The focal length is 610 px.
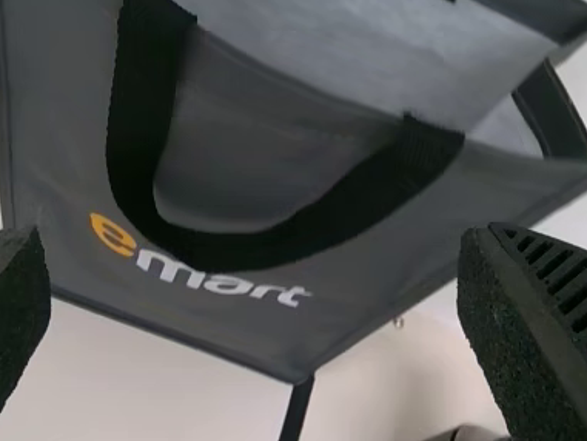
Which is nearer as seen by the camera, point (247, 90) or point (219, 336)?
point (247, 90)

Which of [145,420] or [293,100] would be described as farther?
[145,420]

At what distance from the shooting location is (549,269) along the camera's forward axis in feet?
0.323

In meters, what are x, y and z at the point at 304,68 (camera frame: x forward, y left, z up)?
(0.392, -0.007, 0.099)

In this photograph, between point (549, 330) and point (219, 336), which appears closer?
point (549, 330)

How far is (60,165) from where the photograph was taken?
1.158 ft

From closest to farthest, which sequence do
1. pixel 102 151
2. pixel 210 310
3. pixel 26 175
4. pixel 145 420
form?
pixel 102 151, pixel 26 175, pixel 210 310, pixel 145 420

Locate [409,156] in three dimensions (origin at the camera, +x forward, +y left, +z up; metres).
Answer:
(0.236, -0.045, 0.025)

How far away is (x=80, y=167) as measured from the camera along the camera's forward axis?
13.51 inches

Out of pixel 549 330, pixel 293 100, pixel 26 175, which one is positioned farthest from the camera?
pixel 26 175

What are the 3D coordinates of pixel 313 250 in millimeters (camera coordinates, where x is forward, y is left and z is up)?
(301, -10, -15)

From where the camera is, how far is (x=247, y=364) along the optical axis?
573mm

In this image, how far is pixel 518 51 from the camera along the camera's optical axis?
34.4 cm

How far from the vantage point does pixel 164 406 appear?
21.24 inches

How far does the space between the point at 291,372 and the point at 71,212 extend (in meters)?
0.276

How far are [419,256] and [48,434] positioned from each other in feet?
1.141

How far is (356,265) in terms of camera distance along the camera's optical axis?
35.8cm

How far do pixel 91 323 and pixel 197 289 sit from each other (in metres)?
0.182

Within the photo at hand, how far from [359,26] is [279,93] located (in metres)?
0.155

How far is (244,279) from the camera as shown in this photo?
0.393 meters

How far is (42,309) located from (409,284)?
0.288 meters

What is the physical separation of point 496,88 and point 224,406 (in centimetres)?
36.8

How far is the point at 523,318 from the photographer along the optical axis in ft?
0.283
